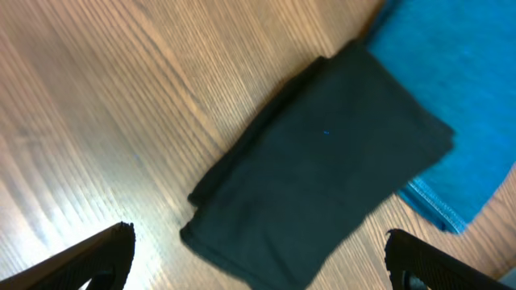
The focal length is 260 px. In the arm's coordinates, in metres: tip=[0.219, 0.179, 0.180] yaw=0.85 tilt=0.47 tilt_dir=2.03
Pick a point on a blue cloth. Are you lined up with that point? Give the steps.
Blue cloth: pixel (443, 43)
Going straight down, the gripper lands at: (227, 180)
Error right in the image ≈ 0.221 m
Error up in the image ≈ 0.138 m
Image right, in the arm's axes = (cos(yaw), sin(yaw)) = (cos(0.85), sin(0.85)) = (0.660, 0.751)
Image up, in the arm's axes = (-sin(yaw), cos(yaw)) = (-0.751, 0.660)
Move = error right · image right + error up · image up = 0.221 · (0.660, 0.751) + 0.138 · (-0.751, 0.660) = (0.042, 0.257) m
Goal = tip + move = (0.219, 0.179) + (0.042, 0.257) = (0.261, 0.436) m
Distance to move = √(0.042² + 0.257²) = 0.260 m
Lined up (within 0.02 m)? 0.260 ≥ 0.02, so no
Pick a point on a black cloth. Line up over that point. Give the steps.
Black cloth: pixel (343, 138)
Going straight down, the gripper lands at: (227, 180)
Error right in the image ≈ 0.097 m
Error up in the image ≈ 0.038 m
Image right, in the arm's axes = (cos(yaw), sin(yaw)) = (cos(0.85), sin(0.85)) = (0.660, 0.751)
Image up, in the arm's axes = (-sin(yaw), cos(yaw)) = (-0.751, 0.660)
Move = error right · image right + error up · image up = 0.097 · (0.660, 0.751) + 0.038 · (-0.751, 0.660) = (0.035, 0.098) m
Goal = tip + move = (0.219, 0.179) + (0.035, 0.098) = (0.254, 0.277) m
Distance to move = √(0.035² + 0.098²) = 0.104 m
Already lined up (within 0.02 m)? 0.104 ≥ 0.02, so no
